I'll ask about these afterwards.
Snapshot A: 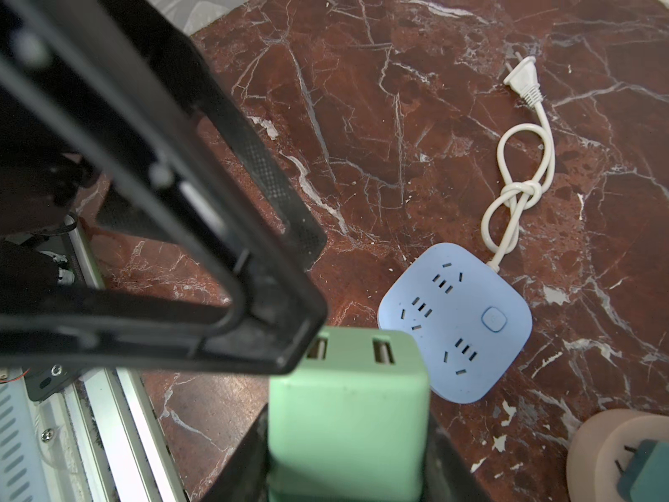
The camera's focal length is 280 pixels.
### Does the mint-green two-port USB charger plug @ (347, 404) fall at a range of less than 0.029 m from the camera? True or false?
false

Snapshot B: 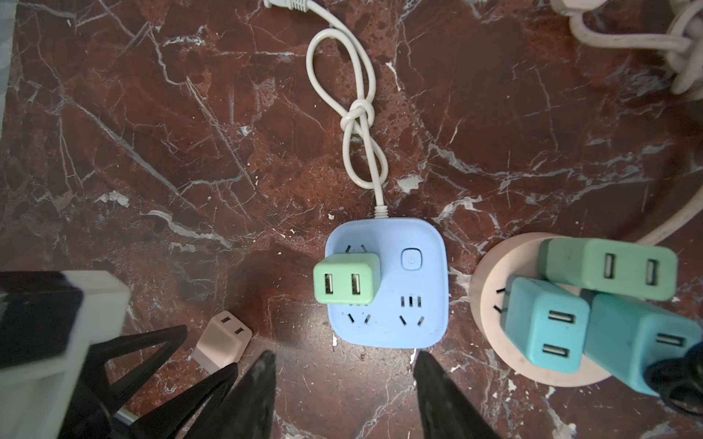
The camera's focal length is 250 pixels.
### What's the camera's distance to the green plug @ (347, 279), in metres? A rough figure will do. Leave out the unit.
0.16

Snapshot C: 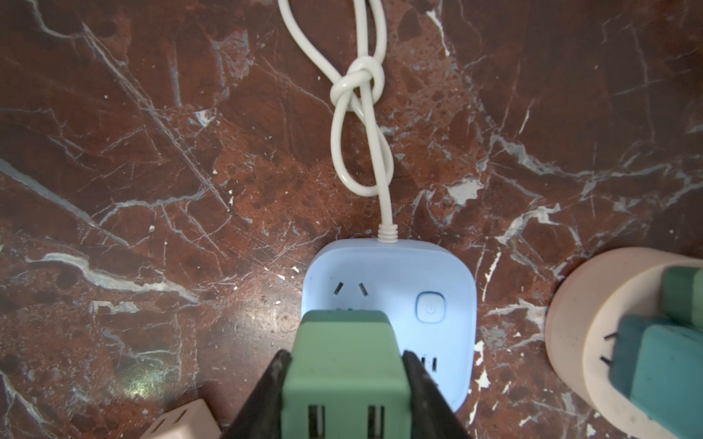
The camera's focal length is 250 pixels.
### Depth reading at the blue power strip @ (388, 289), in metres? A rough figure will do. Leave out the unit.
0.14

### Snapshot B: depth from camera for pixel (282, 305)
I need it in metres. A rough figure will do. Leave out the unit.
0.25

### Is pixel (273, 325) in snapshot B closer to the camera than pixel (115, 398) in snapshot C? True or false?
false

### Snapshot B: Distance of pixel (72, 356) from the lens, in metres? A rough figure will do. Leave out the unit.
0.12

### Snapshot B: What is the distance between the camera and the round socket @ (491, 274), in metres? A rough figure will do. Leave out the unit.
0.18

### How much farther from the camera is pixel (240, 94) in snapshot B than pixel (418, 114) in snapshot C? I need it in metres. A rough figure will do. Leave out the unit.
0.10

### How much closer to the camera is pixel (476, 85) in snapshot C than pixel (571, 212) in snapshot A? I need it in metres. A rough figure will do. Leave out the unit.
0.11

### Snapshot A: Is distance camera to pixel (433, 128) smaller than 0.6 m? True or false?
true

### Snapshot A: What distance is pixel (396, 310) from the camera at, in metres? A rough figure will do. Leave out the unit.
0.23

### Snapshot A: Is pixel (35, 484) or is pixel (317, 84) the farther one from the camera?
pixel (317, 84)

